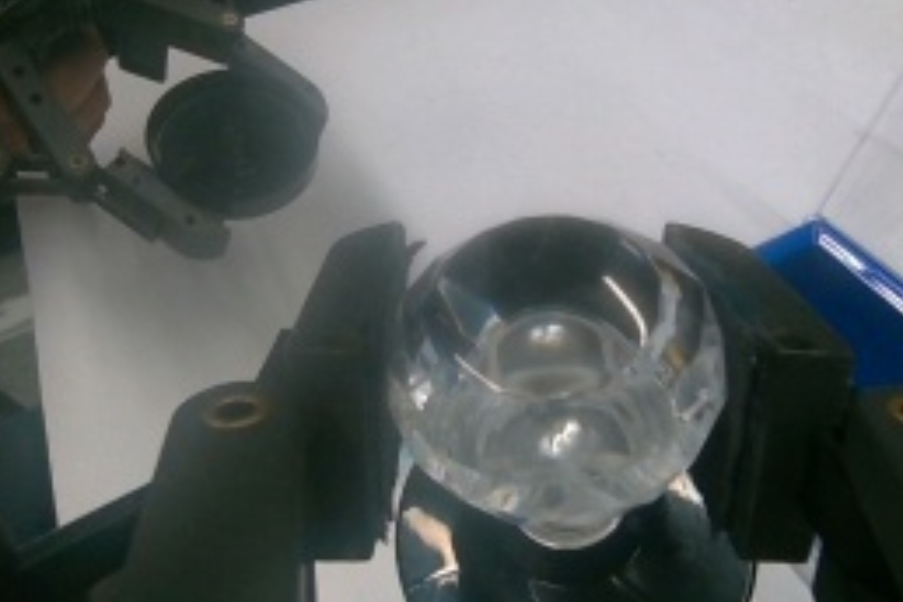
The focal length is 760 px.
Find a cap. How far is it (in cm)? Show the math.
Location: (239, 141)
Opposite edges: (174, 89), (288, 202)
Size in the image = sqrt((288 - 174)^2 + (202 - 89)^2) = 161 px
Physical size: about 5.4 cm
Depth = focal length * physical size / size in the image = 760 * 5.4 / 161 = 25.5 cm
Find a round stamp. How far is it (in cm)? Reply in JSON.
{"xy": [554, 372], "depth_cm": 7.9}
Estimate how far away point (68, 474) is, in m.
0.24
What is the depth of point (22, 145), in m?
0.23
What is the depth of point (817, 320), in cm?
7.9
